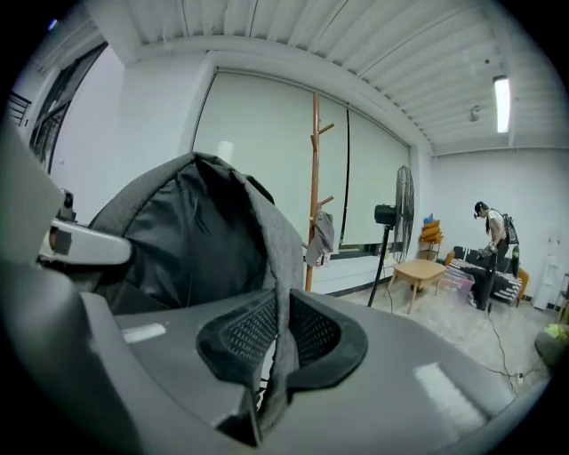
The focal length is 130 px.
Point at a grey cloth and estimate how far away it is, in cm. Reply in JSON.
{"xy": [321, 245], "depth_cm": 61.0}
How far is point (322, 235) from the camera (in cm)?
59.8
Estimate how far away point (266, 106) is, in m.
1.154
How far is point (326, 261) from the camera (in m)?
1.490
